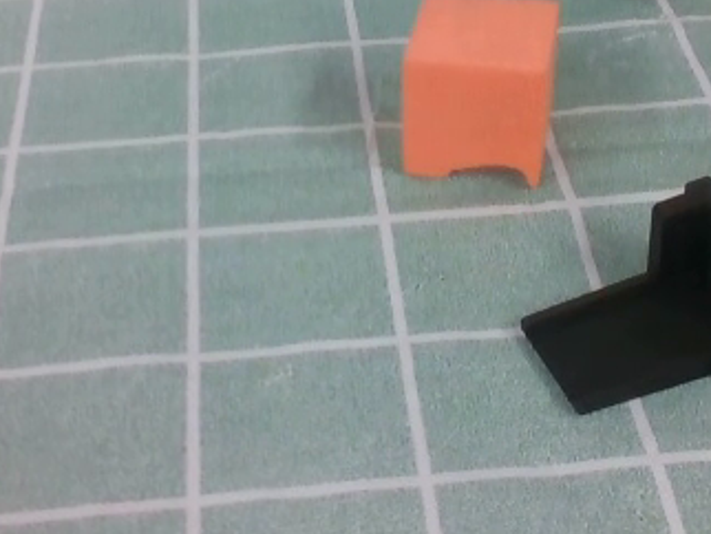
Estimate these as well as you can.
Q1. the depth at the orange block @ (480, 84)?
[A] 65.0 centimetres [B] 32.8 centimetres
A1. [B] 32.8 centimetres

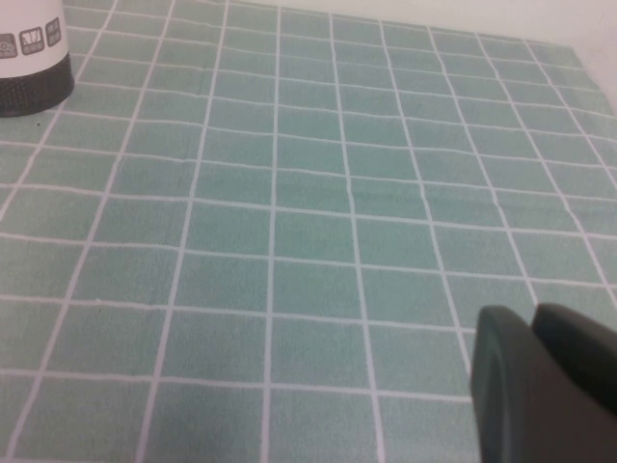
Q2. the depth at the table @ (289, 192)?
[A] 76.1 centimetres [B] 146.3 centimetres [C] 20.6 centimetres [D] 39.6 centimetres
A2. [D] 39.6 centimetres

